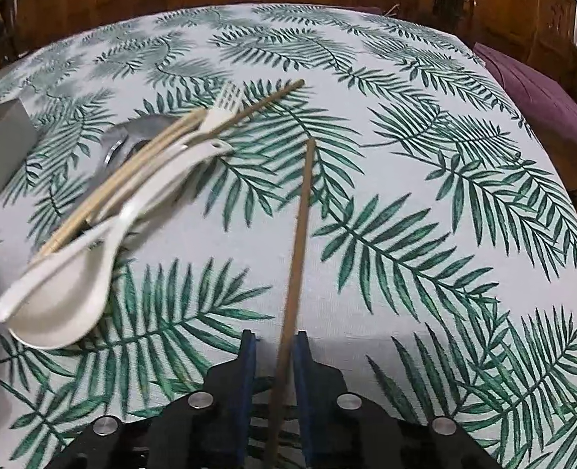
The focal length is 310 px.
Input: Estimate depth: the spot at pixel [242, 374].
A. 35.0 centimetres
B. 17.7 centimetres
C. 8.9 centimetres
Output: C
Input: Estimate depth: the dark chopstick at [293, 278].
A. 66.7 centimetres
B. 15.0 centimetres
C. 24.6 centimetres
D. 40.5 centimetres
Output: B
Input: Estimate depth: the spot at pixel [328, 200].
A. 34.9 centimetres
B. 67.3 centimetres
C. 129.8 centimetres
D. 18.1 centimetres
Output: D
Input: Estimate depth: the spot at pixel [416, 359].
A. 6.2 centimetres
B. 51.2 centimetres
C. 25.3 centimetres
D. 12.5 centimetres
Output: D
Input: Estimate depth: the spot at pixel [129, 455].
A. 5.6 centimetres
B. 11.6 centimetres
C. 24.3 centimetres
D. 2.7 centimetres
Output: A
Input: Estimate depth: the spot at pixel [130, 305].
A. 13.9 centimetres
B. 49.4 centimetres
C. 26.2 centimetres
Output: A
